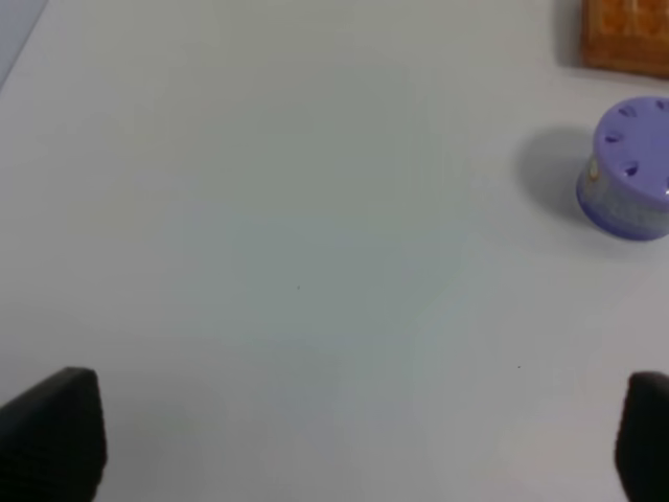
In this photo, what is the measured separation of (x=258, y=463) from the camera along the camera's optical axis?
31.5cm

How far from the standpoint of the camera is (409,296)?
0.365 metres

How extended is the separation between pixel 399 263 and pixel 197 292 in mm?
120

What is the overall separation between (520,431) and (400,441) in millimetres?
61

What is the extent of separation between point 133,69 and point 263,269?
0.195 m

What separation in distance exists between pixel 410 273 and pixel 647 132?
0.154m

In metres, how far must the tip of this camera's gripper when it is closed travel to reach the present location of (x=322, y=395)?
0.215

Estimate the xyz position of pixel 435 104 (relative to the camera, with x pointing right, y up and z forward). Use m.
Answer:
(0.066, 0.104, 0.440)

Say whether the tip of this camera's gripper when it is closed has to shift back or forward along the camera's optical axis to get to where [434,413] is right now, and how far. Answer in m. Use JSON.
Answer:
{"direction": "forward", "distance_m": 0.205}

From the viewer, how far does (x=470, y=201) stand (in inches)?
15.72

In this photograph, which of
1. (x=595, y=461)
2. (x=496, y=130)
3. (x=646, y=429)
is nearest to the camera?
(x=646, y=429)

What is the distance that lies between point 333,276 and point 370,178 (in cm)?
7.6

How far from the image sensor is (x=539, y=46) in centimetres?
46.7

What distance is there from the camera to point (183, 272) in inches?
14.68

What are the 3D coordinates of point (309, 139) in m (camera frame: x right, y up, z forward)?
(-0.020, 0.077, 0.425)

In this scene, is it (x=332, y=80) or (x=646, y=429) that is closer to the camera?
(x=646, y=429)

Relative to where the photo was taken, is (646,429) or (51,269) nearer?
(646,429)

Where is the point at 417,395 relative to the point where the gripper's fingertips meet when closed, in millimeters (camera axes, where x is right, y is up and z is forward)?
(37, -44, 210)

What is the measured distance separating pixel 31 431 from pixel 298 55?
40.7 centimetres

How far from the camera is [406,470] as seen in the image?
0.314 m

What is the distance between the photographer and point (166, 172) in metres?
0.412

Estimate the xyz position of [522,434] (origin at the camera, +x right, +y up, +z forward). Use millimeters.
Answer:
(92, -91, 324)

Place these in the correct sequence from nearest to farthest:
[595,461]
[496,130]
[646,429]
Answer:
[646,429], [595,461], [496,130]

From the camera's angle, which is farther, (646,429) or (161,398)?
(161,398)

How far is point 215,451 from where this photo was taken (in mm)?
318

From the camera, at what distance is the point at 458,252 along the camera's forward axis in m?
0.380

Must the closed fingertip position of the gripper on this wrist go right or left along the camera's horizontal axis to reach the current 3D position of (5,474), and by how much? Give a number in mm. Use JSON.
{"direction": "left", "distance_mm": 51}
